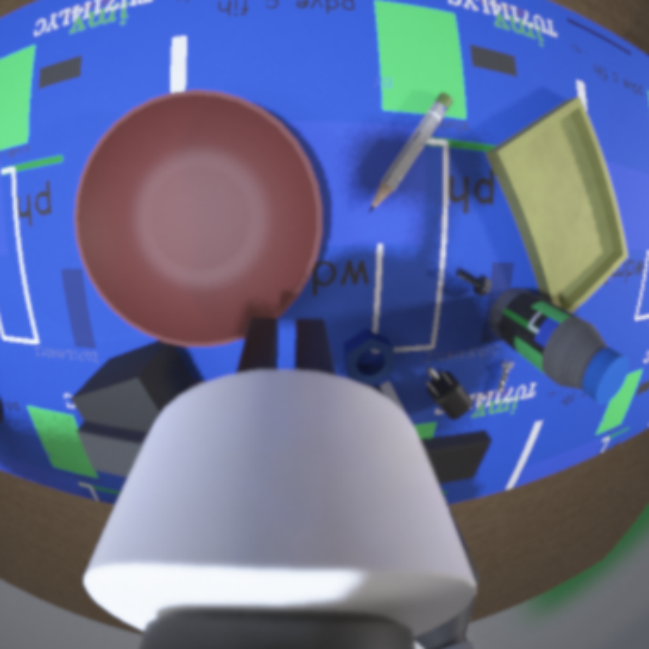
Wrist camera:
Tell me the distance from the viewpoint to the surface at column 261, row 50. Give it in mm. Format: JSON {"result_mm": 162}
So which is further, the charger at column 447, row 394 or the bowl at column 197, row 218? Format: JSON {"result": "charger"}
the bolt at column 477, row 283 vs the surface at column 484, row 363, which is further away
Format: JSON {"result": "surface at column 484, row 363"}
What distance is the block at column 133, row 387 from the camera at (mm)? Format: JSON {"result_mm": 174}
How far away does the bottle at column 558, row 344 sit from the point where this was shot (mm)? Format: JSON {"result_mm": 174}
Give the depth of the nut at column 371, row 368 relative to the camera. Give it in mm. Format: JSON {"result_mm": 243}
how far away is the pencil at column 413, row 147 from the camera in this shot
Give it in mm. Format: JSON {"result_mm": 187}
Depth of the surface at column 151, row 33 from the viewer (mm)? Format: JSON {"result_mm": 145}
